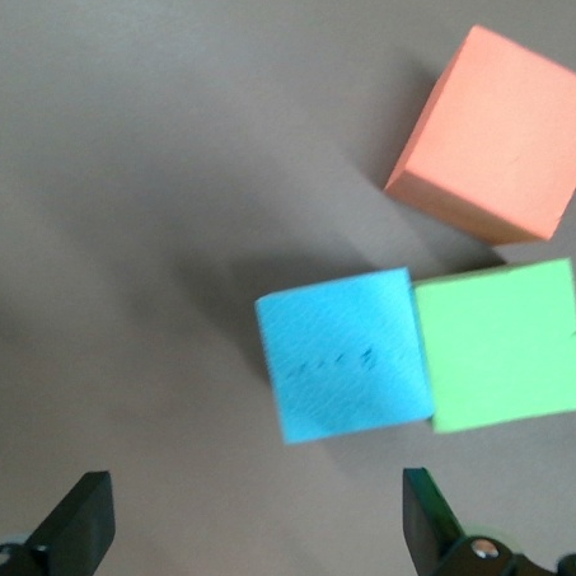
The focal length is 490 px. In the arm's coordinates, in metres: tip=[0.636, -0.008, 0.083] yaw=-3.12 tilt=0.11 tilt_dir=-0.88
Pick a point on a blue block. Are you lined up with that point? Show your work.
Blue block: at (345, 352)
Where the gripper would land: (280, 410)
Offset right in the picture ≈ 0.031 m
Offset up in the picture ≈ 0.038 m
Picture right, in the arm's axes = (cos(yaw), sin(yaw)) = (cos(-3.12), sin(-3.12)) = (-1.000, -0.022)
Picture up, in the arm's axes = (-sin(yaw), cos(yaw)) = (0.022, -1.000)
Move = offset right · picture right + offset up · picture up = 0.031 · (-1.000, -0.022) + 0.038 · (0.022, -1.000) = (-0.030, -0.039) m
Target = tip + move = (0.636, -0.008) + (-0.030, -0.039) = (0.606, -0.047) m
Distance to move = √((-0.030)² + (-0.039)²) = 0.049 m
Lined up (within 0.02 m)? 0.049 ≥ 0.02, so no
